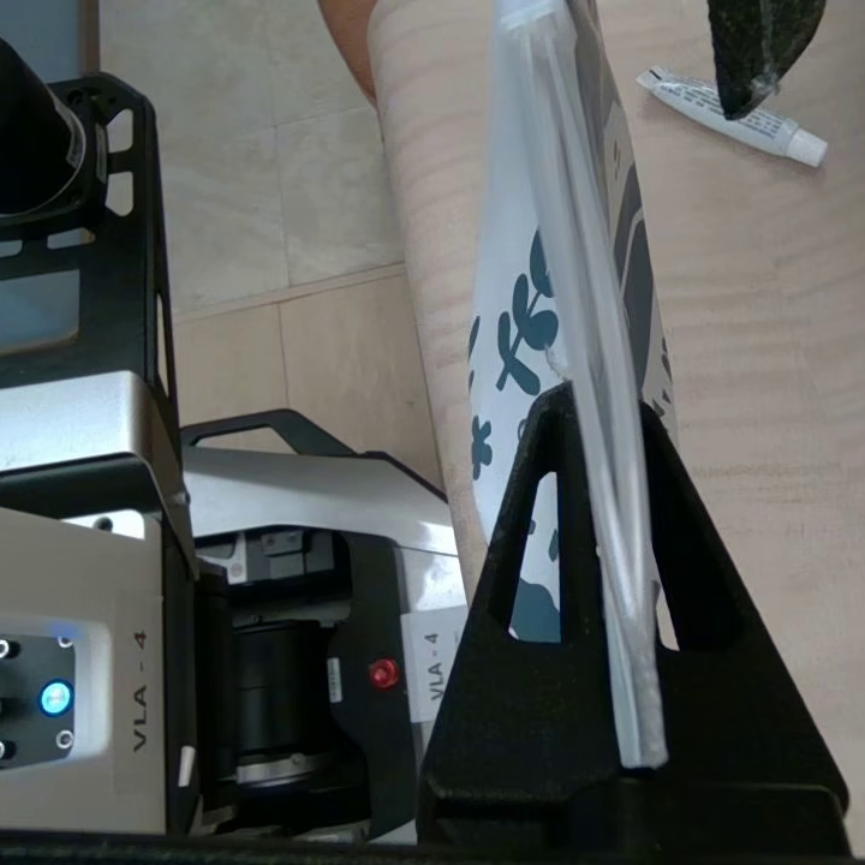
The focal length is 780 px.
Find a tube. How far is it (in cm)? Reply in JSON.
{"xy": [768, 130], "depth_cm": 28.8}
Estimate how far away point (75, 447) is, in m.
0.46
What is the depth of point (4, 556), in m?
0.32
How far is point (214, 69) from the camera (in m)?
1.52
